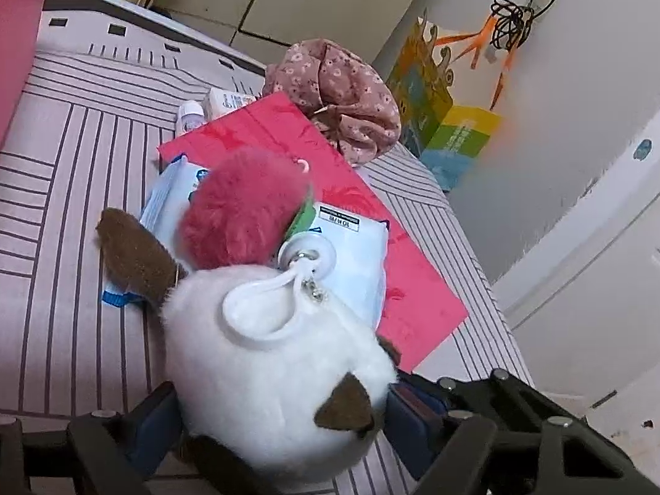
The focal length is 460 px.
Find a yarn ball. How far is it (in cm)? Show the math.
Position in the image: (236, 220)
Edge pixels: (198, 187), (283, 235)
Span in the image = √((283 - 198)² + (235 - 187)²) = 98 px
Physical span ≈ 3.5 cm
Distance from the camera = focal length · physical span / span in the image = 460 · 3.5 / 98 = 16.4 cm
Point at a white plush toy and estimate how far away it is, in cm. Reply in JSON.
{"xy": [274, 370], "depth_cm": 13.2}
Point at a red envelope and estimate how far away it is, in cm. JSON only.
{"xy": [421, 311], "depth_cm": 24.0}
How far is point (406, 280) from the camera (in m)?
0.244
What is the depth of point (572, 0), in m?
0.547
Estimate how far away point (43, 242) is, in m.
0.191
